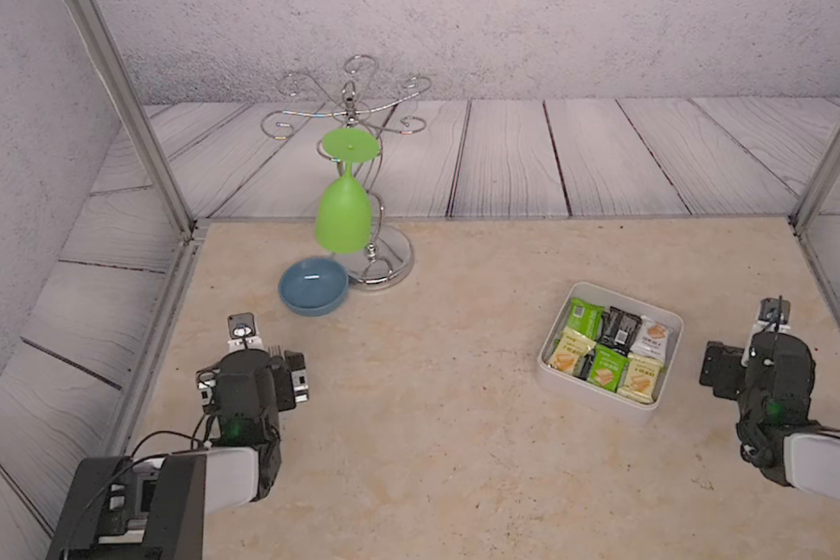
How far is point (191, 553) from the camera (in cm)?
48.1
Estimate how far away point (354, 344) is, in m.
1.068
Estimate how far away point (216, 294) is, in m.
1.145
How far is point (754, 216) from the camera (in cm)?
126.1
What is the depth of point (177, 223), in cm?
124.8
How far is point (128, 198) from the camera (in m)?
1.097
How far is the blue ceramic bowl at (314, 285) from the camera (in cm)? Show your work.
Edges: (278, 285), (349, 285)
Real span: about 12.4 cm
Apparent span = 349 - 278 = 71 px
Focal length: about 650 px
Depth = focal length * real span / apparent span = 650 * 12.4 / 71 = 113.5 cm
